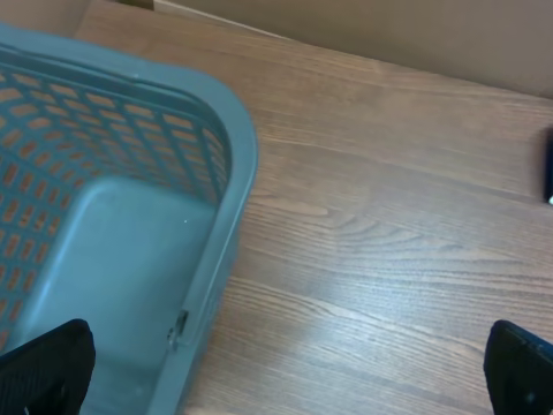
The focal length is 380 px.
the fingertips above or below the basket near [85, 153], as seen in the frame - Below
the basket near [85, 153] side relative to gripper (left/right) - Left
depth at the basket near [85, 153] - 44.3 cm
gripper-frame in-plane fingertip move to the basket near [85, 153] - Left by 23.5 cm; down by 6.5 cm
